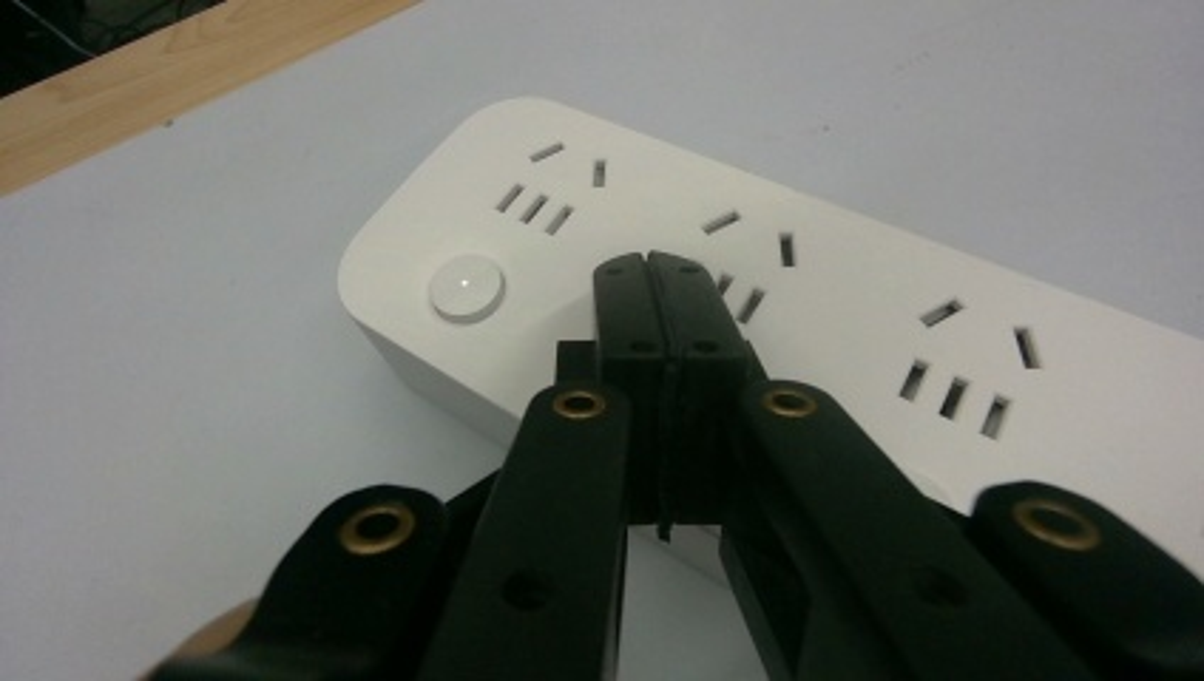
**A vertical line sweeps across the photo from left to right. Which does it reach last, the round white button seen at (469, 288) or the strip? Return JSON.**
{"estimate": "the strip"}

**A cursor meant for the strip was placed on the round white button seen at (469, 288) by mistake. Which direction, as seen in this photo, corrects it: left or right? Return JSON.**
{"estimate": "right"}

